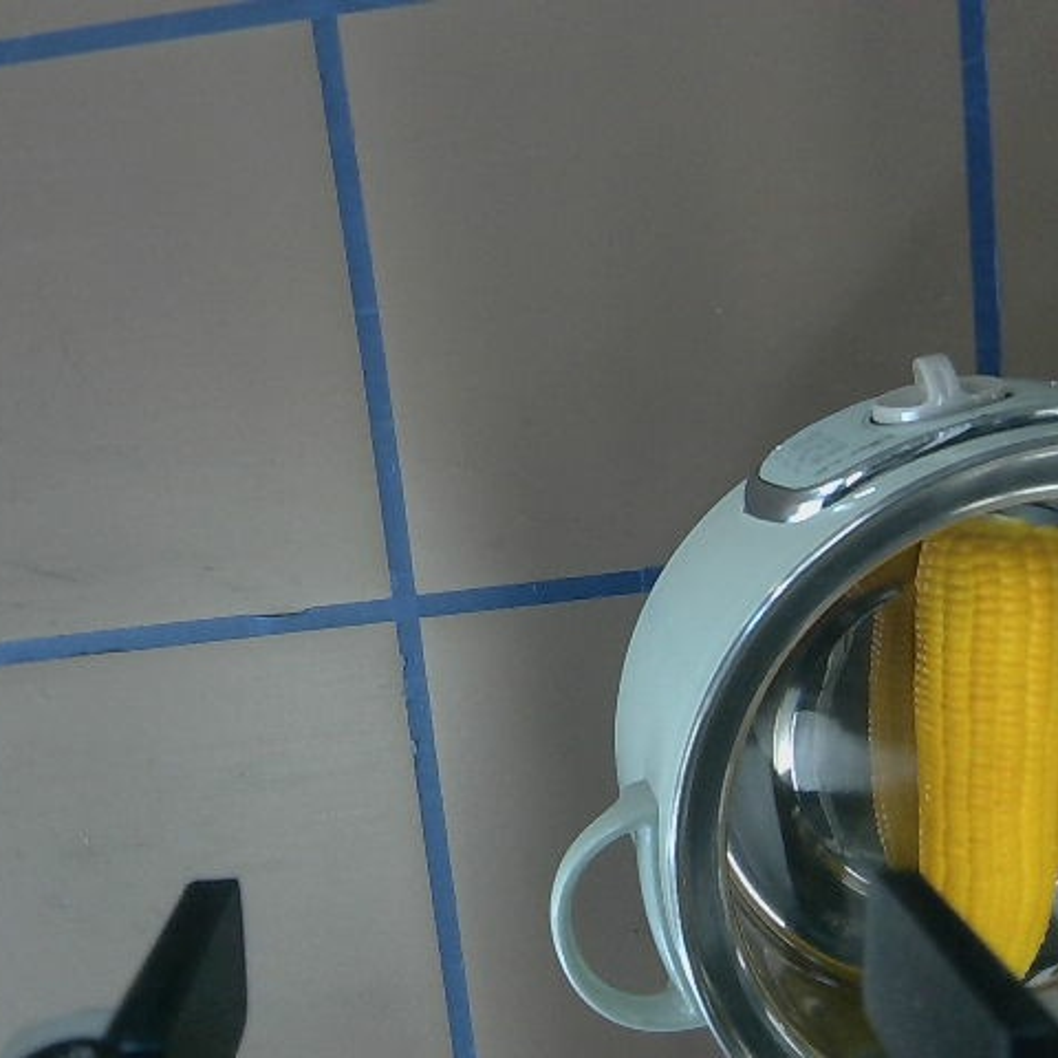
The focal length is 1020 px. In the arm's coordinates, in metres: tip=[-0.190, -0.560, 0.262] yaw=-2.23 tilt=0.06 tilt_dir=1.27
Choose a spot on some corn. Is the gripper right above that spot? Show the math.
Corn: at (997, 596)
Going straight down, the gripper lands at: (531, 592)
Gap right in the picture ≈ 0.143 m
Gap up in the picture ≈ 0.016 m
Picture right, in the arm's axes = (cos(yaw), sin(yaw)) = (cos(-2.23), sin(-2.23)) = (-0.612, -0.790)
Picture up, in the arm's axes = (-sin(yaw), cos(yaw)) = (0.790, -0.612)
Move = gap right × picture right + gap up × picture up = 0.143 × (-0.612, -0.790) + 0.016 × (0.790, -0.612) = (-0.075, -0.123) m
Goal = tip + move = (-0.190, -0.560) + (-0.075, -0.123) = (-0.265, -0.683) m
Length of the move = √((-0.075)² + (-0.123)²) = 0.144 m
Lined up (within 0.02 m)? 0.144 ≥ 0.02, so no
